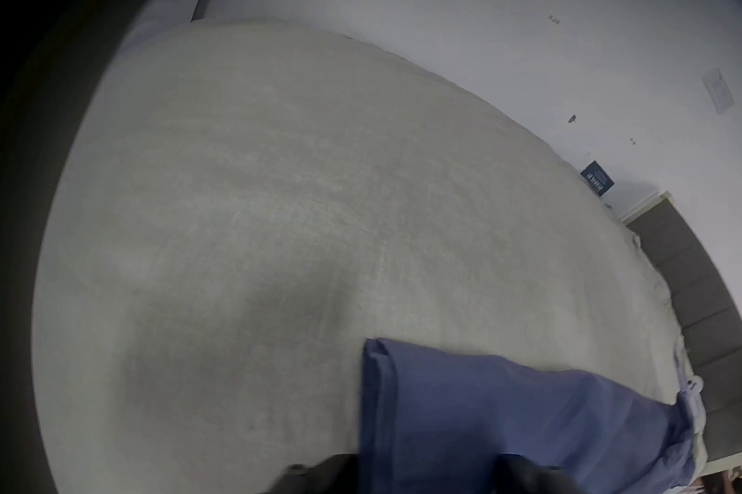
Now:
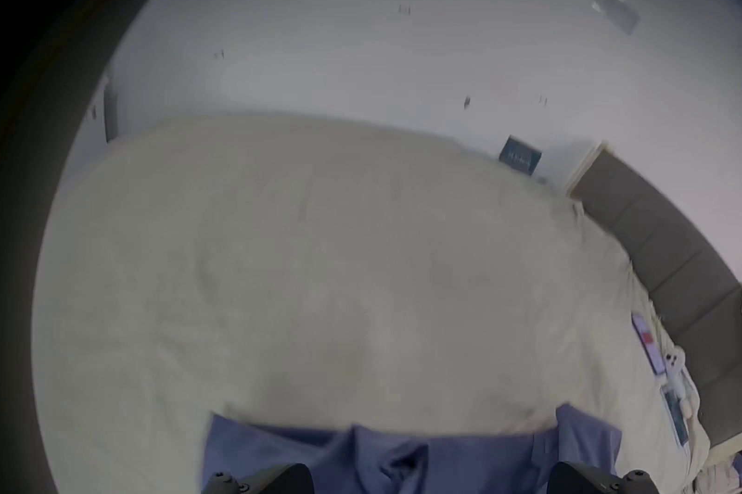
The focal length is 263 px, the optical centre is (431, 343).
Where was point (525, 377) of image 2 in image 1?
[642, 367]
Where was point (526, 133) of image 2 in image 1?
[607, 162]
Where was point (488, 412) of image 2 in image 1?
[635, 385]
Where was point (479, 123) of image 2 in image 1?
[574, 139]
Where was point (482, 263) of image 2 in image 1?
[612, 272]
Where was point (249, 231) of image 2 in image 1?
[480, 165]
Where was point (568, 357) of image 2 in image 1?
[652, 361]
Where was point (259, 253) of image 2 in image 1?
[500, 192]
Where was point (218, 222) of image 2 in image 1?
[440, 137]
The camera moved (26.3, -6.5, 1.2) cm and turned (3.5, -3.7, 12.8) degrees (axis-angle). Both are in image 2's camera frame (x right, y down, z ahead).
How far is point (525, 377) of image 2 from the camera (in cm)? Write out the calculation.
In image 1: (642, 367)
Lens distortion: too large to triangulate
Depth by eye ≈ 31.4 cm
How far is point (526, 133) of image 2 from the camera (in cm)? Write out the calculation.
In image 1: (607, 162)
Lens distortion: too large to triangulate
Depth by eye ≈ 81.0 cm
